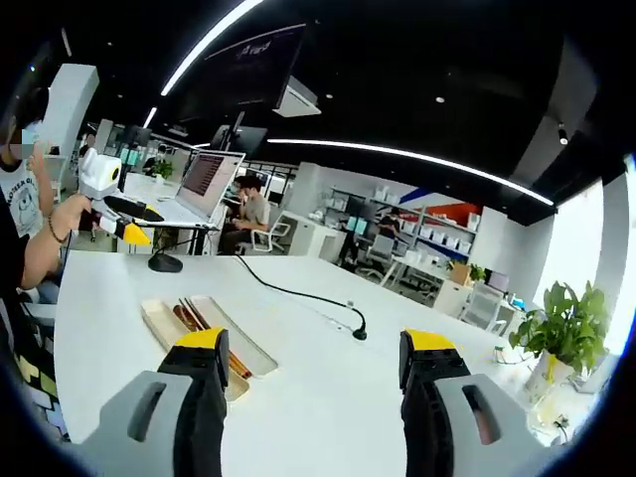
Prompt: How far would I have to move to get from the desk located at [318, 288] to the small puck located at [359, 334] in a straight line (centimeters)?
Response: 29.5

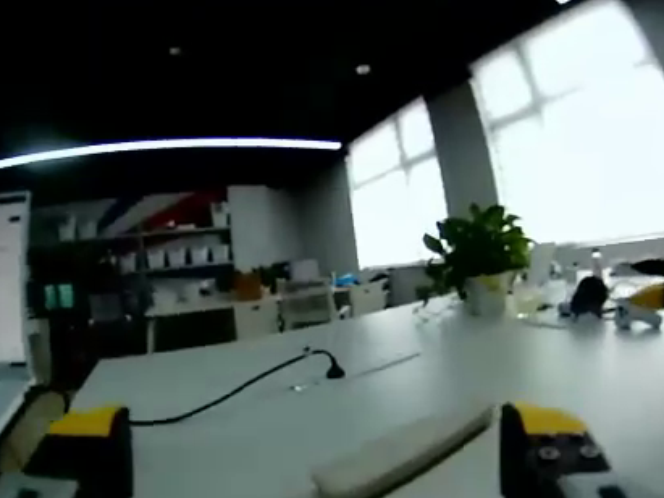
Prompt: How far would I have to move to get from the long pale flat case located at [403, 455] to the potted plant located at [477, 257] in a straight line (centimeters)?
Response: 88.2

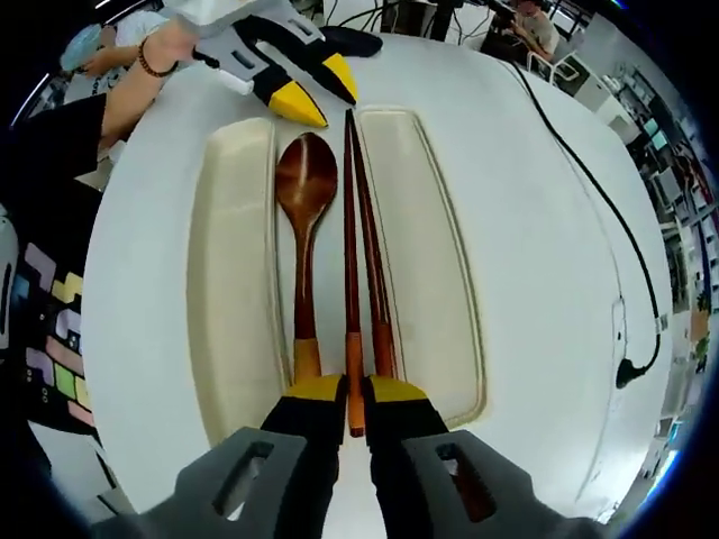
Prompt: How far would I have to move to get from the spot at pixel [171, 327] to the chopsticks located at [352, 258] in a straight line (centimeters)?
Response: 13.1

